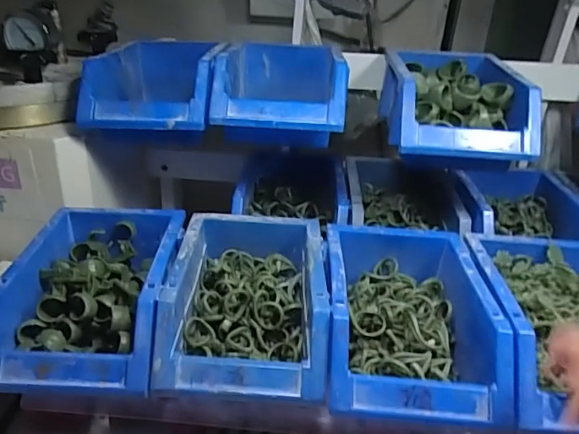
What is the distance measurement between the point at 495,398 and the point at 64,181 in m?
0.419

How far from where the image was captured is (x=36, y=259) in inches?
15.37

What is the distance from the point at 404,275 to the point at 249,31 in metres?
0.547

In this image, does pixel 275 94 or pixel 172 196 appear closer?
pixel 275 94

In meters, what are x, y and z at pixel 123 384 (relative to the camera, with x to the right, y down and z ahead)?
(-0.117, 0.118, 0.327)

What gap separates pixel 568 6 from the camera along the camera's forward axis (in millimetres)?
551

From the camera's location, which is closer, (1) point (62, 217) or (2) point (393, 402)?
(2) point (393, 402)

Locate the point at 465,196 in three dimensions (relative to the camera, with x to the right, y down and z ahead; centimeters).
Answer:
(19.5, -2.2, 55.0)

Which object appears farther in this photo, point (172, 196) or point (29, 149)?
point (172, 196)

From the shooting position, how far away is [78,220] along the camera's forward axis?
1.492 feet

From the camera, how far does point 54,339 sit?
0.340m

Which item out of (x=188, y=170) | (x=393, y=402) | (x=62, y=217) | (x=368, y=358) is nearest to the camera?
(x=393, y=402)

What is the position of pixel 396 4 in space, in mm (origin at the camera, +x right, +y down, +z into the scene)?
(174, -348, 812)

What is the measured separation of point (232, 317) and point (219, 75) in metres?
0.220

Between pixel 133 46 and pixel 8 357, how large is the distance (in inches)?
14.63

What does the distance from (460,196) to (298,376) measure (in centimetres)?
31.9

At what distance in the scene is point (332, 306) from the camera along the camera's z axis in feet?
1.140

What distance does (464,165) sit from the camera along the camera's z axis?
0.616 m

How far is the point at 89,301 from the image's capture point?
359mm

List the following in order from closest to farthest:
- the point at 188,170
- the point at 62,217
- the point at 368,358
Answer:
the point at 368,358 < the point at 62,217 < the point at 188,170

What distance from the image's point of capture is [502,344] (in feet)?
1.100

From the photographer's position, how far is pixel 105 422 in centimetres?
46.8

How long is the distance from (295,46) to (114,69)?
0.696ft
